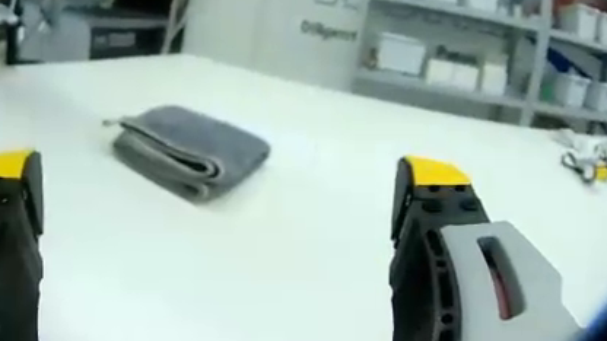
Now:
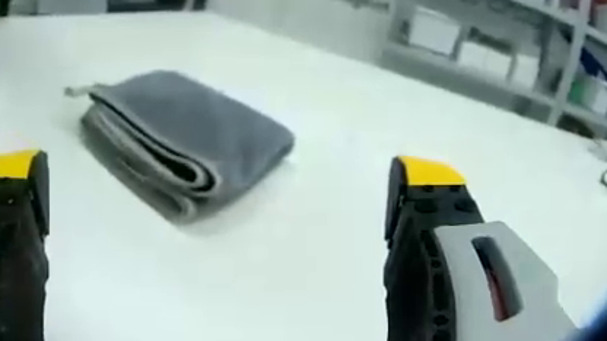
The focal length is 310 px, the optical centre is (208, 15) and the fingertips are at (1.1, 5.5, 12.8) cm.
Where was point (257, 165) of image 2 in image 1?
[246, 162]
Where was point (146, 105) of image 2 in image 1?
[164, 128]
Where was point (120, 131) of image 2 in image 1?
[148, 147]
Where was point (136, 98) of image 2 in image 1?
[155, 124]
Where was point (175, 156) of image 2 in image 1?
[191, 158]
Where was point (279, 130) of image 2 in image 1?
[258, 141]
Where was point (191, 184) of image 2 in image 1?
[204, 173]
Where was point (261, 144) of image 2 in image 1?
[247, 150]
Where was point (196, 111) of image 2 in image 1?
[198, 130]
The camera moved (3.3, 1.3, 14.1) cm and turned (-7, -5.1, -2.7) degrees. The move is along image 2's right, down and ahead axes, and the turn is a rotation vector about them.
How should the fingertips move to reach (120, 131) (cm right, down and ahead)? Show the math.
Match in image 1: (148, 147)
Lens distortion: small
Without the rotation = (148, 147) rotated by (7, 5.1, 2.7) degrees = (173, 101)
Parallax in x = 173 - 120 = 53 px
Pixels from centre = 173 - 208 = -35 px
Depth = (focal length * move right - pixels from centre * move ahead) / parallax = (310 * 3.3 - (-35) * 14.1) / 53 = (1023 - (-493.5)) / 53 = 1516.5 / 53 = 28.6 cm
Right of the camera ≈ -8.8 cm
Down from the camera ≈ 11.6 cm
From the fingertips = (right, down, depth) - fingertips = (-8.8, 11.6, 28.6) - (1.1, 5.5, 12.8) = (-9.9, 6.1, 15.8) cm
Would closing now pinch that exact spot? no
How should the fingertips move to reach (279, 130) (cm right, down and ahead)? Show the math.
Match in image 1: (258, 141)
Lens distortion: too large to triangulate
Depth by eye ≈ 34.7 cm
Right of the camera ≈ 8.5 cm
Down from the camera ≈ 13.8 cm
From the fingertips = (right, down, depth) - fingertips = (8.5, 13.8, 34.7) - (1.1, 5.5, 12.8) = (7.4, 8.3, 21.9) cm
Would closing now pinch that exact spot? no
